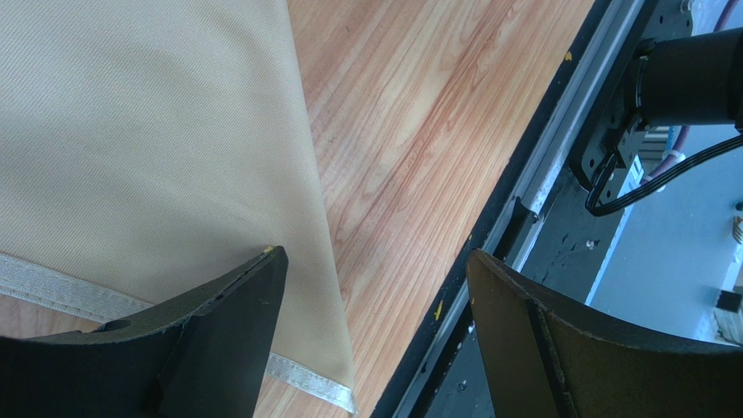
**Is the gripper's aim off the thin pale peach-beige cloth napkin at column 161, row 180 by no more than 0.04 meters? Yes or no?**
no

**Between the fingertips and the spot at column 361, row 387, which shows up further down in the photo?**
the spot at column 361, row 387

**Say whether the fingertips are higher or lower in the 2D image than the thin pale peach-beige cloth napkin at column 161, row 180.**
lower

